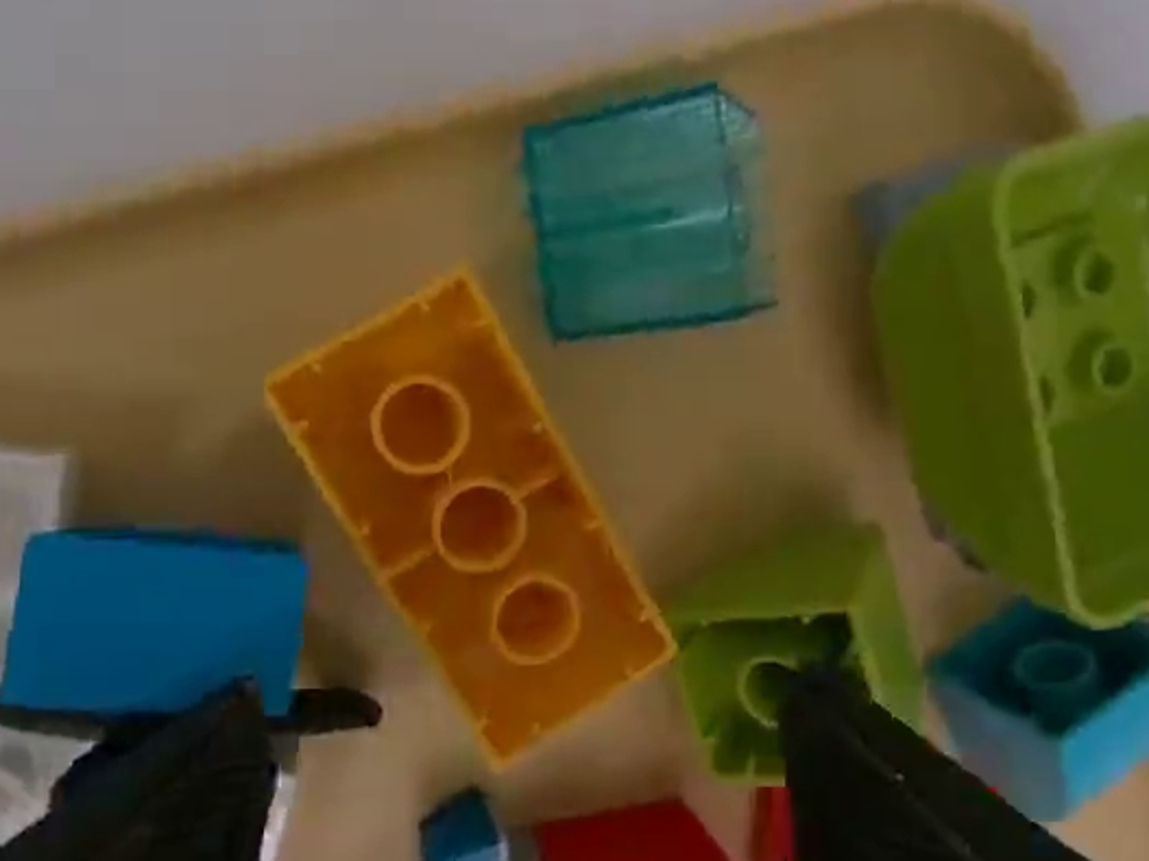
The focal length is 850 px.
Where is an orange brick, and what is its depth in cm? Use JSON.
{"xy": [417, 426], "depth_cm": 11.3}
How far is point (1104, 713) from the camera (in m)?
0.139
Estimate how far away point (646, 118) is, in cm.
12.5
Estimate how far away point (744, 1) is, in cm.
14.7
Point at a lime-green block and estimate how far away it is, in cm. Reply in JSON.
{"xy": [1038, 288], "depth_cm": 13.8}
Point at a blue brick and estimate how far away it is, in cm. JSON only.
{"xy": [1058, 707], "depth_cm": 14.5}
